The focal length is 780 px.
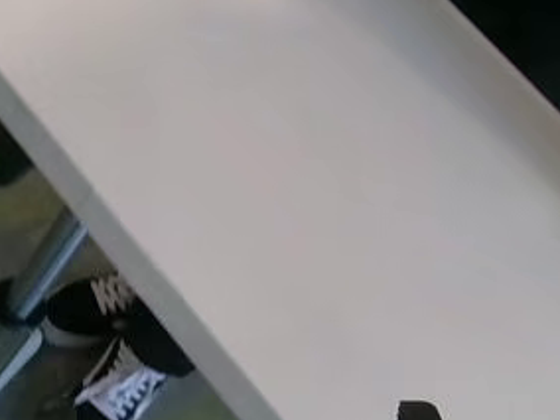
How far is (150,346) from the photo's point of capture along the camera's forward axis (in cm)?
103.9

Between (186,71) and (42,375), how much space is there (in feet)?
2.86

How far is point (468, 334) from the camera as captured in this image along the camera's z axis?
33.0cm

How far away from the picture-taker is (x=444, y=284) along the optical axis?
13.44 inches

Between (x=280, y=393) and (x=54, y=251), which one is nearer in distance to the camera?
(x=280, y=393)

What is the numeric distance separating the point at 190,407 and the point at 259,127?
3.116 feet

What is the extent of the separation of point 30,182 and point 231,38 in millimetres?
999

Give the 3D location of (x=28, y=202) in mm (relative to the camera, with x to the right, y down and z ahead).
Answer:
(-418, -13, 1255)

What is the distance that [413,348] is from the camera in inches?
11.94

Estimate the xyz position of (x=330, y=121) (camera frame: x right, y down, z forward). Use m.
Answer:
(0.022, -0.041, 0.369)

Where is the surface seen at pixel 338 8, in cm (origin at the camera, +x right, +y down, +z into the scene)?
(3.2, -11.6, 45.4)

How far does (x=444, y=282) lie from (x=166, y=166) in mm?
134

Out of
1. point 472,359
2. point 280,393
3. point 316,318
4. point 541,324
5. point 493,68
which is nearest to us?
point 280,393

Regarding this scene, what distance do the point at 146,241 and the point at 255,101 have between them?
11.0 centimetres

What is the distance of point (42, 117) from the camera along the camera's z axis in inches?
10.33

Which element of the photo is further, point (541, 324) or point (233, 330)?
point (541, 324)

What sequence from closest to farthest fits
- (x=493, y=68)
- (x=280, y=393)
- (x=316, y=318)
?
(x=280, y=393) → (x=316, y=318) → (x=493, y=68)

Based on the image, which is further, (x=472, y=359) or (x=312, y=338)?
(x=472, y=359)

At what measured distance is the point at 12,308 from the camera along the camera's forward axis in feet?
2.01

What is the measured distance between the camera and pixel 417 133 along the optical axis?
412mm

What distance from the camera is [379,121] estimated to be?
1.303 ft

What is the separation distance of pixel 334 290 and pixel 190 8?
0.15m

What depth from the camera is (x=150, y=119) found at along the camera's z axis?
29.4 cm
